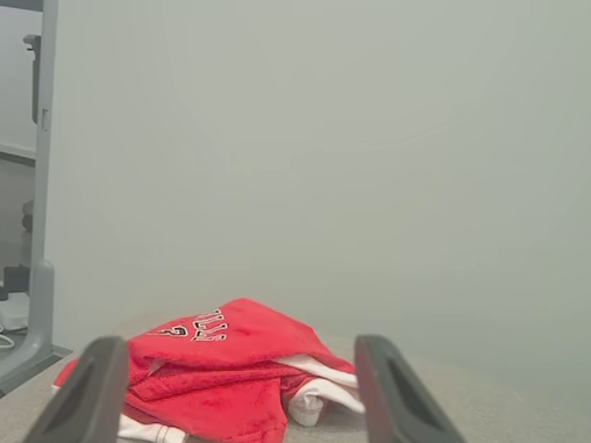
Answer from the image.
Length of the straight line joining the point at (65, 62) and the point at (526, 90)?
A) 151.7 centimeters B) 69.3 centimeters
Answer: B) 69.3 centimeters
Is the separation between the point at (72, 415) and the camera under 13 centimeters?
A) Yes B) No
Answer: A) Yes
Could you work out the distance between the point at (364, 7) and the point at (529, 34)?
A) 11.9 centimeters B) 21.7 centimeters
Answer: B) 21.7 centimeters
